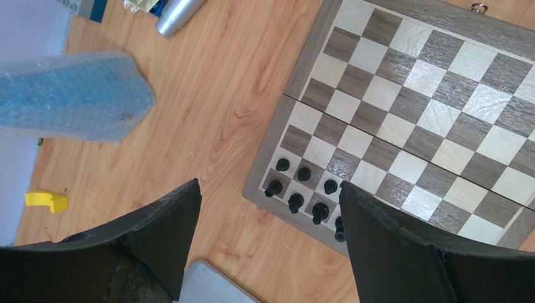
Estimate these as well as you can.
Input: Give me the fingertip distance to the silver microphone.
Output: 31.6 centimetres.
Input: From the fingertips, how far forward (along the gripper axis) is the board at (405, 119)?
Output: 12.8 centimetres.
Input: How far left/right must the TCP travel to sit in line with the board?
Output: Right 14.2 centimetres.
